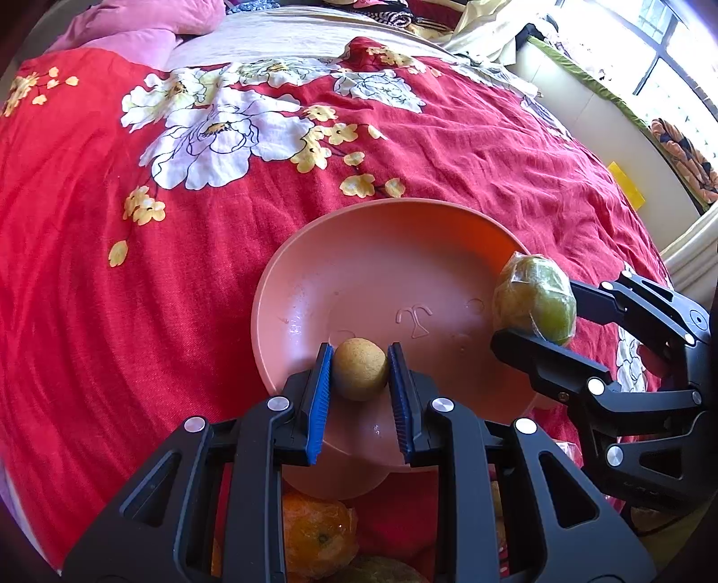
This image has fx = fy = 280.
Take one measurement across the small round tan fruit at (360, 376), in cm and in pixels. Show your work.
Physical size ≈ 2.7 cm
Endpoints: (360, 337), (360, 401)
Size in pixels = 401 − 337 = 64 px
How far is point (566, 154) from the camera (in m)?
0.266
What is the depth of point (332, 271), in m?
0.138
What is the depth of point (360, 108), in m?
0.214
